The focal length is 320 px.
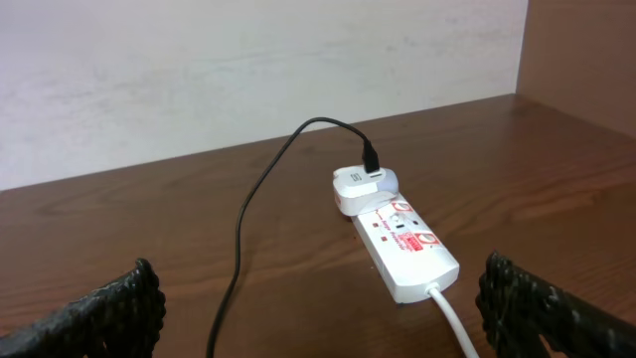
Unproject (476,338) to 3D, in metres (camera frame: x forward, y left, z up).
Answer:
(0.244, -0.123, -0.123)

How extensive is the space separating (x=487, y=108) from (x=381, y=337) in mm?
535

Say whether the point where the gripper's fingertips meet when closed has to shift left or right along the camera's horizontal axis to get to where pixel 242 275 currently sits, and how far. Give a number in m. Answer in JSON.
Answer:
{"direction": "left", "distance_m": 0.074}

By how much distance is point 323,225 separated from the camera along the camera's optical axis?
0.382 metres

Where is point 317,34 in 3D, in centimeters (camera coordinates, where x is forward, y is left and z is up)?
(54.8, -0.4, 24.4)

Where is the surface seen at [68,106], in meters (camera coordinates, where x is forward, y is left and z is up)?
(0.525, 0.406, 0.116)

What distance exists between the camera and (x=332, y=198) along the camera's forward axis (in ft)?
1.396

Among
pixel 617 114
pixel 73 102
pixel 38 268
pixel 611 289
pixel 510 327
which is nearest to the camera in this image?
pixel 510 327

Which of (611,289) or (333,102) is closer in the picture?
(611,289)

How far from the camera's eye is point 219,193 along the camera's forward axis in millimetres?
476

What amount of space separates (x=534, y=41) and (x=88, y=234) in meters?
0.805

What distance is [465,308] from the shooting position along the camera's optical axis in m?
0.268

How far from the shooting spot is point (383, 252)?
0.984ft

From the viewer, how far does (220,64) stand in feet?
1.774

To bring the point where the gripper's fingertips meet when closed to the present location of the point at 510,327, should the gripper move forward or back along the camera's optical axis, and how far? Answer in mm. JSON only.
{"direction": "back", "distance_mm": 18}

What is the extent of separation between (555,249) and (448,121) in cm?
33.4

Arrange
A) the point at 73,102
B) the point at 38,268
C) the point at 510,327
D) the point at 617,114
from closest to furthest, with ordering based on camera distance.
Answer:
the point at 510,327 → the point at 38,268 → the point at 617,114 → the point at 73,102

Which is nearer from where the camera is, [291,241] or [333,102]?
[291,241]

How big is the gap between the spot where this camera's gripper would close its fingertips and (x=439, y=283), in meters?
0.216

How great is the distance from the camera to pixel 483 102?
659 millimetres

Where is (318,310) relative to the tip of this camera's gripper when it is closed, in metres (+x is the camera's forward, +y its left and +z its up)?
(0.188, -0.003, -0.082)

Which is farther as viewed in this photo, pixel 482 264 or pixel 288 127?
pixel 288 127

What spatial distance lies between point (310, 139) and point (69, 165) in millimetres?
435

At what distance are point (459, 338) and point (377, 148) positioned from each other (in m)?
0.344

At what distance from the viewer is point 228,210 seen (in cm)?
43.4

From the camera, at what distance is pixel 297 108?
0.605 meters

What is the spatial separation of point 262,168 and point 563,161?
433 millimetres
